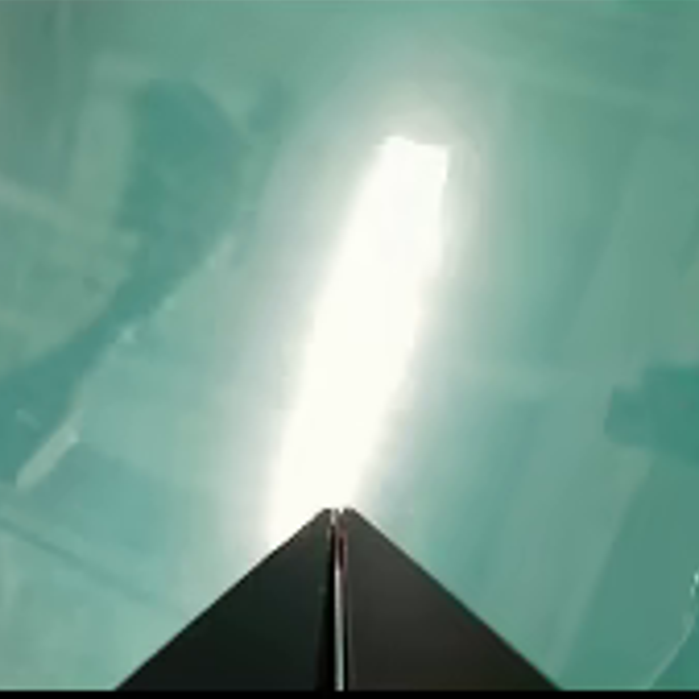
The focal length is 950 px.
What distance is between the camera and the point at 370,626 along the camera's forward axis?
120 mm

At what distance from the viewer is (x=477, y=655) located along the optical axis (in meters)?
0.110

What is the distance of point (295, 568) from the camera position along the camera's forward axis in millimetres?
137

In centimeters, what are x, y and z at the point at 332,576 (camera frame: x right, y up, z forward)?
(-0.3, -3.5, 14.3)

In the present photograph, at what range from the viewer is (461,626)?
118 mm

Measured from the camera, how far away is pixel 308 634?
0.403 ft

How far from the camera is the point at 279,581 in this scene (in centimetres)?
13.2

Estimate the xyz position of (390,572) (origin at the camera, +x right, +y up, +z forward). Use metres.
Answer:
(0.006, -0.032, 0.135)

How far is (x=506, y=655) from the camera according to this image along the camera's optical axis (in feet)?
0.362

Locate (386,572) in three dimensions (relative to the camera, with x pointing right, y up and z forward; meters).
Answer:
(0.005, -0.032, 0.135)

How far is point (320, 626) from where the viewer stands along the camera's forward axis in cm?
13.4

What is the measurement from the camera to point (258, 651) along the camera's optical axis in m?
0.110
